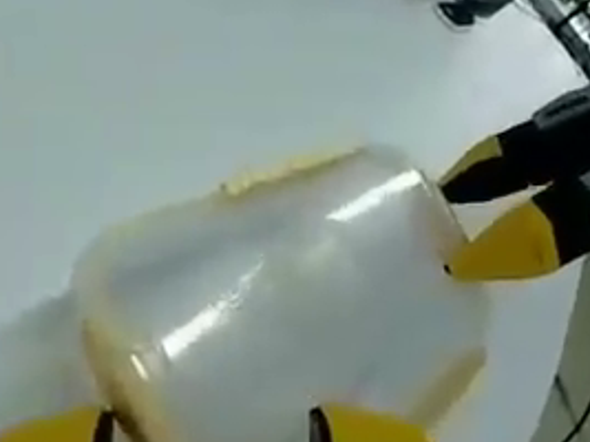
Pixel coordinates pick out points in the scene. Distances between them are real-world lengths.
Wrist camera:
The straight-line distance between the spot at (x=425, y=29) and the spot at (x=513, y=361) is 16 inches.
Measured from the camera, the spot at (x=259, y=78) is 12 inches away.
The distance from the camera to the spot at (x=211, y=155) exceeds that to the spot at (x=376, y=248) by 3 inches.
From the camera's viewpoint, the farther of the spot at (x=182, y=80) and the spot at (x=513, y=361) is the spot at (x=513, y=361).
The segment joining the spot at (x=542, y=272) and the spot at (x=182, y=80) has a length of 9 inches.
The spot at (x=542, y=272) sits 7 inches from the camera.
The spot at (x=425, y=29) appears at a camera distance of 21 inches.
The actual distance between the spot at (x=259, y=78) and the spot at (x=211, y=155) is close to 3 inches.
